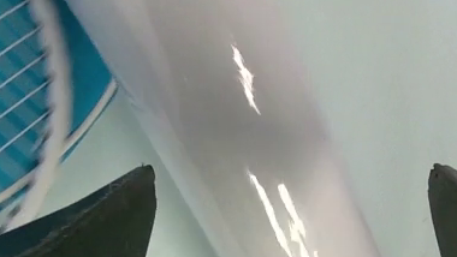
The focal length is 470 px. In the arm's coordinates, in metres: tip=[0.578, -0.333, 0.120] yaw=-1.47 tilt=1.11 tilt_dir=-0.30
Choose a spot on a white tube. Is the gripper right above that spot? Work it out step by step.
White tube: at (200, 54)
Where the gripper would land: (234, 179)
Error right in the picture ≈ -0.018 m
Error up in the picture ≈ 0.044 m
Picture right, in the arm's axes = (cos(yaw), sin(yaw)) = (cos(-1.47), sin(-1.47)) = (0.101, -0.995)
Picture up, in the arm's axes = (-sin(yaw), cos(yaw)) = (0.995, 0.101)
Move = error right × picture right + error up × picture up = -0.018 × (0.101, -0.995) + 0.044 × (0.995, 0.101) = (0.042, 0.022) m
Goal = tip + move = (0.578, -0.333) + (0.042, 0.022) = (0.620, -0.311) m
Distance to move = √(0.042² + 0.022²) = 0.047 m
Lined up (within 0.02 m)? 0.047 ≥ 0.02, so no
